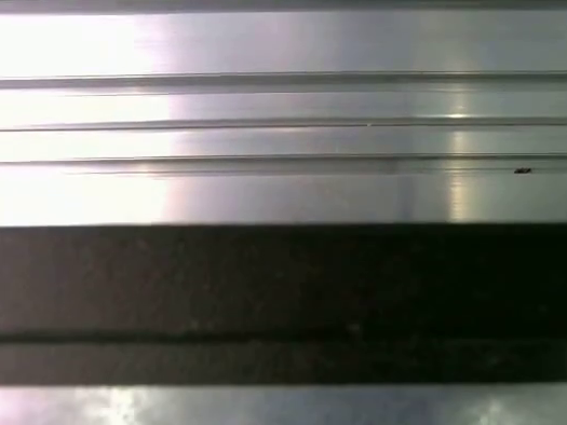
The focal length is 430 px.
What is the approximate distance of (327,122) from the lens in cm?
21.4

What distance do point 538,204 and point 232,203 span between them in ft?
0.50

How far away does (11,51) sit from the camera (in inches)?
8.62

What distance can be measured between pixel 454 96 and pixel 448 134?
1.8 centimetres

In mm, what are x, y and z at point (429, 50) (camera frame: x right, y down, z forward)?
(71, -78, 207)

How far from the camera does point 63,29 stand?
0.713ft

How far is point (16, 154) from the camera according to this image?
22.3 cm

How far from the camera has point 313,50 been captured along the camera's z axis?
0.21 m

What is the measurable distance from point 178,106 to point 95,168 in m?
0.05

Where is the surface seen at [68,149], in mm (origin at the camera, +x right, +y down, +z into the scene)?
(-108, -32, 222)

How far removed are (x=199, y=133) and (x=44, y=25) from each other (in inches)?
3.57

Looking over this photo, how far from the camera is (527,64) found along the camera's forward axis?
20.5 cm

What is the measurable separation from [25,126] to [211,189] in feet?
0.32

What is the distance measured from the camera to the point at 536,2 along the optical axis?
0.20 meters

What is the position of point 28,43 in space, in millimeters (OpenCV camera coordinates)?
(-124, -82, 218)

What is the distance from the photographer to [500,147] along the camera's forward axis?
21.0 cm

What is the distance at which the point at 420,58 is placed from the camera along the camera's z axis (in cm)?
20.7

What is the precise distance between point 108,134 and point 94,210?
0.128ft
